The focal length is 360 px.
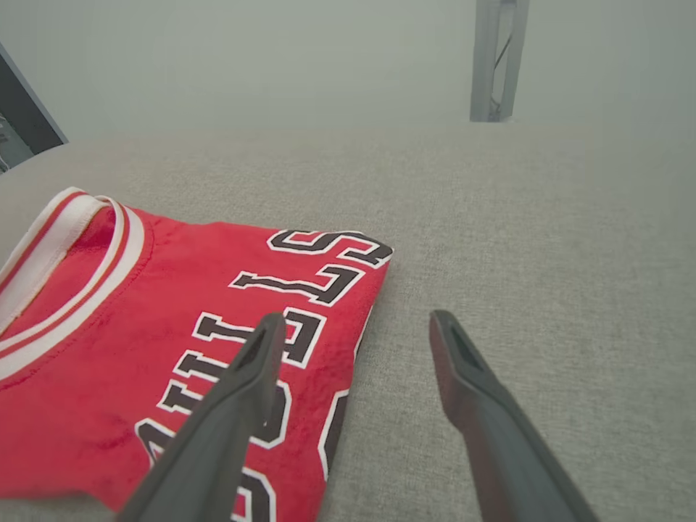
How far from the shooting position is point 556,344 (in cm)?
16.6

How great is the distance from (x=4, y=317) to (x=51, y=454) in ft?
0.31

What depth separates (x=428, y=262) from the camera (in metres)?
0.22

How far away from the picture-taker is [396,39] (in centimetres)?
59.6

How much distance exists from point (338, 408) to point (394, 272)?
92mm

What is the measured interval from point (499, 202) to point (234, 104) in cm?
65.7

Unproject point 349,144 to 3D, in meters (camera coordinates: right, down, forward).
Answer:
(0.002, -0.113, 0.358)

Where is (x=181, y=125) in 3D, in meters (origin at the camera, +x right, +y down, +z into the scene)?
(-0.365, -0.296, 0.809)

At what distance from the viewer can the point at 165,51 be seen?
0.71 m

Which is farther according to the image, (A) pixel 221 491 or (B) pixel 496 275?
(B) pixel 496 275

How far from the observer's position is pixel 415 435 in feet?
0.49

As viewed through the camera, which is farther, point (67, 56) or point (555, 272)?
point (67, 56)

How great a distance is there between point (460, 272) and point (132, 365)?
0.18 metres

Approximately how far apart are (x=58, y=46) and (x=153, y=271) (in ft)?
2.85

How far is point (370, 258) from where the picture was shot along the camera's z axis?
0.612 feet

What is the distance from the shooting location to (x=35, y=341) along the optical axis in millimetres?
172

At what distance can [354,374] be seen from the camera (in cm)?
17.2

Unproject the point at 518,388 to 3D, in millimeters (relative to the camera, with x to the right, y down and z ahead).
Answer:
(76, 57, 154)

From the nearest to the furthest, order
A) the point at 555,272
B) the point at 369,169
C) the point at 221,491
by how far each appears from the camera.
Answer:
the point at 221,491
the point at 555,272
the point at 369,169

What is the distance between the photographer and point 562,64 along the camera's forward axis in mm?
557

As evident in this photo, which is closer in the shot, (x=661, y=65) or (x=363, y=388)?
(x=363, y=388)

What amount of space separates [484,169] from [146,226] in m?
0.25

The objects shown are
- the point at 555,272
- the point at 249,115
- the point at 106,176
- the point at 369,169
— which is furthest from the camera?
the point at 249,115
